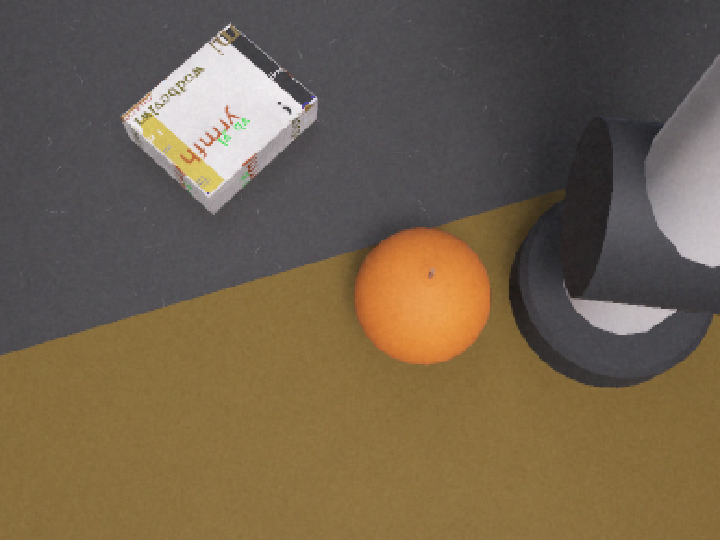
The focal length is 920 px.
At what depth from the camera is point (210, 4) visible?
0.585 meters

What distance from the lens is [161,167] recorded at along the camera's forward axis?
54.8 centimetres

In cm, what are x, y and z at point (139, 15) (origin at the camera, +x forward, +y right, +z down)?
(58.0, -14.0, -16.1)

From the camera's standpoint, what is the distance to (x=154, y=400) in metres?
0.503

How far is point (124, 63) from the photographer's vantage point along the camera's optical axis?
0.569 metres

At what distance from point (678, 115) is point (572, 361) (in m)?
0.176

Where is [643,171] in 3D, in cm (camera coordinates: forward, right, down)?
(38.0, 11.7, -4.1)

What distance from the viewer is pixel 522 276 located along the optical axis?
19.78 inches

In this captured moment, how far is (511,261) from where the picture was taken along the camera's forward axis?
539 mm

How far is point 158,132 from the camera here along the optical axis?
1.722 feet

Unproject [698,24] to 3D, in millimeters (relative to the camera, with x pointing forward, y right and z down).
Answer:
(601, 221, -160)

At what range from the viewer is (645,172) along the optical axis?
0.380 metres

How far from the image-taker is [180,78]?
1.760 feet
